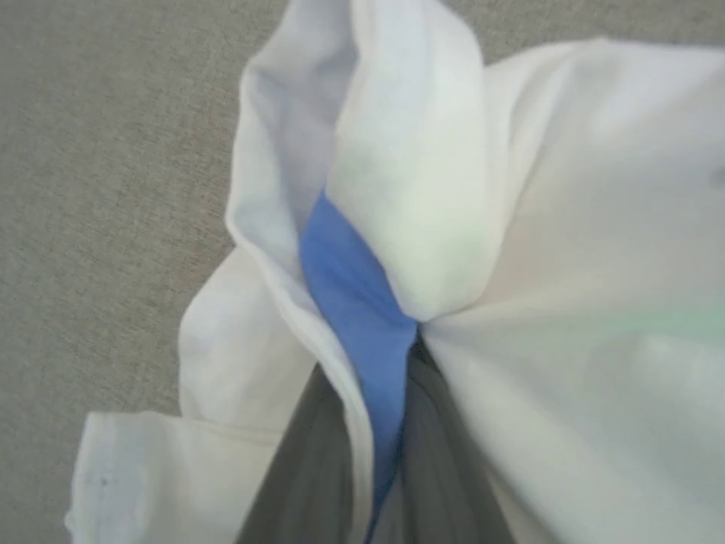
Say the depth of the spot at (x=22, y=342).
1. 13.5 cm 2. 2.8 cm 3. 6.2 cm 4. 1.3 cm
1
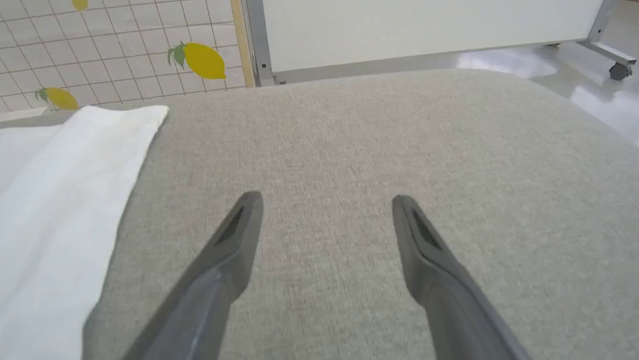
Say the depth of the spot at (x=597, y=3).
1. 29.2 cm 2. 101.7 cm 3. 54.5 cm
2
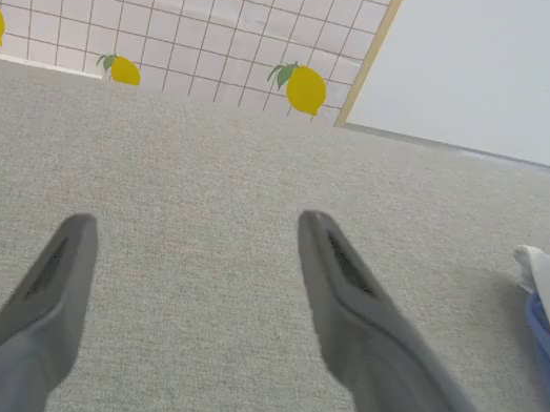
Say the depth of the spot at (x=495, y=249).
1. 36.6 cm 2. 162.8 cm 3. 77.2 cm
1
